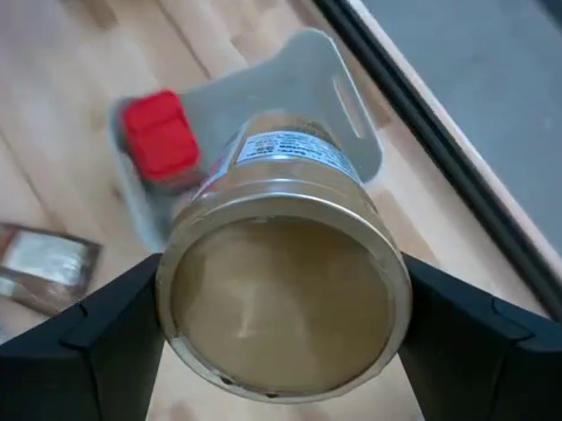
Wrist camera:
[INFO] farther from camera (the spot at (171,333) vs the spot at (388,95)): The spot at (388,95)
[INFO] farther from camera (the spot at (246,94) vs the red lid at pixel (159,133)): The spot at (246,94)
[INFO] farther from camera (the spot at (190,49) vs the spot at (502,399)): The spot at (190,49)
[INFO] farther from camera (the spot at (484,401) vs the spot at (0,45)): The spot at (0,45)
